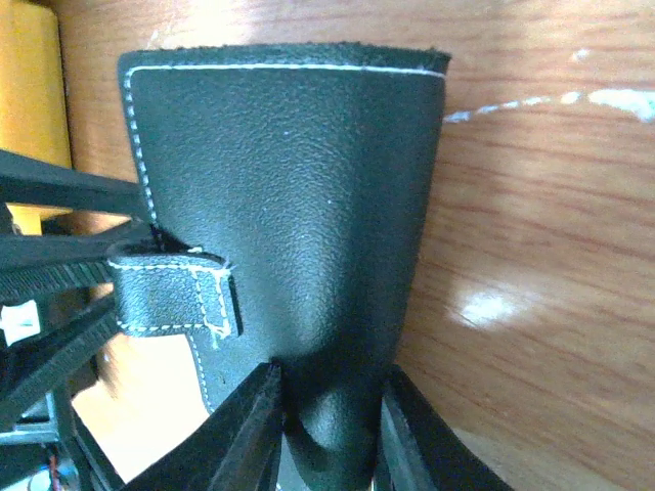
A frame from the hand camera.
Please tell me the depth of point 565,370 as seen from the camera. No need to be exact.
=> 7cm
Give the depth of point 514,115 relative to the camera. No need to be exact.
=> 7cm
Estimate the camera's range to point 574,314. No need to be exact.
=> 7cm
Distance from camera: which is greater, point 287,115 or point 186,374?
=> Point 186,374
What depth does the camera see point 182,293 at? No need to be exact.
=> 9cm
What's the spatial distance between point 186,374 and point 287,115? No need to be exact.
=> 14cm
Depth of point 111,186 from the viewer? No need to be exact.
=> 13cm
